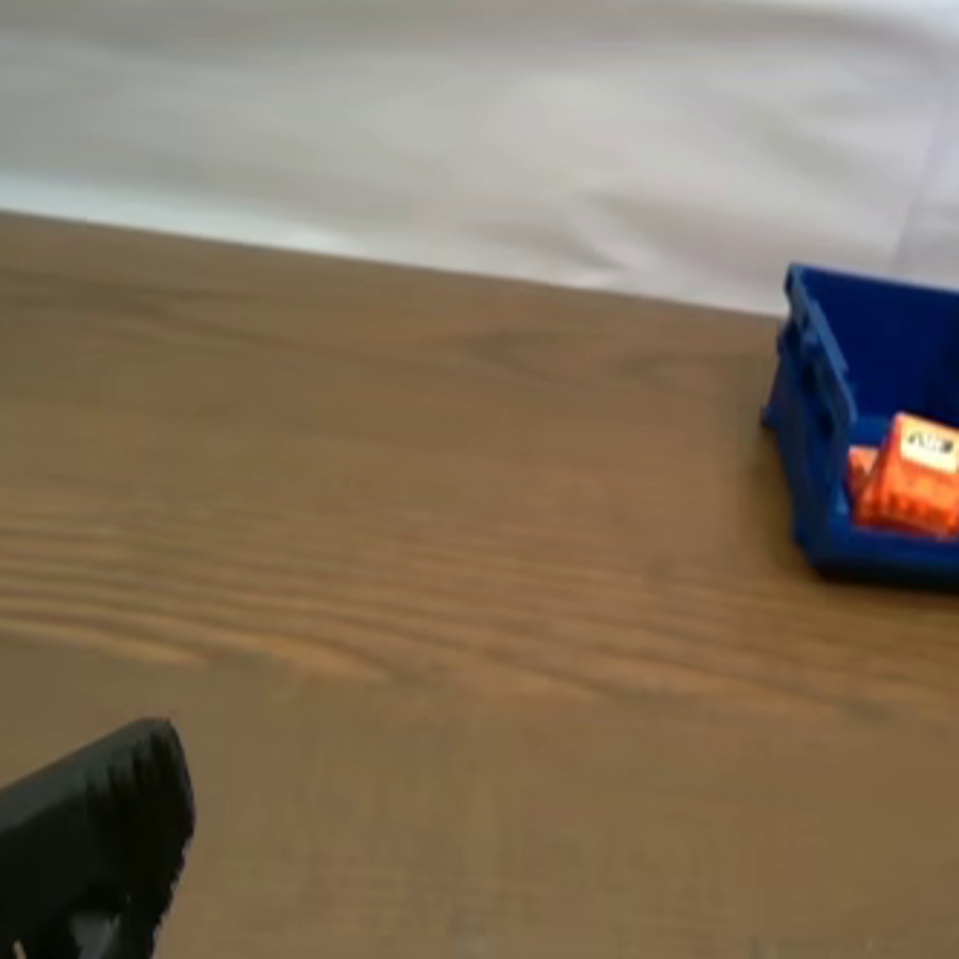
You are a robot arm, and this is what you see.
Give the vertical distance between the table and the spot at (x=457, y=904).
~0 mm.

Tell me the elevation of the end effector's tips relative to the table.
~166 mm.

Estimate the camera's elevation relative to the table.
~247 mm.

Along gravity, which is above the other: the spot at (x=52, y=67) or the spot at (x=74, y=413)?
The spot at (x=52, y=67).

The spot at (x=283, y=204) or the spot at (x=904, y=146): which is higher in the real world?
The spot at (x=904, y=146).

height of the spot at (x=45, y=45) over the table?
~105 mm.

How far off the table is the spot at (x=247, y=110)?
~85 mm.

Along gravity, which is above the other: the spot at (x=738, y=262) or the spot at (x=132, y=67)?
The spot at (x=132, y=67).

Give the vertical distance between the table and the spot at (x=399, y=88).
~111 mm.

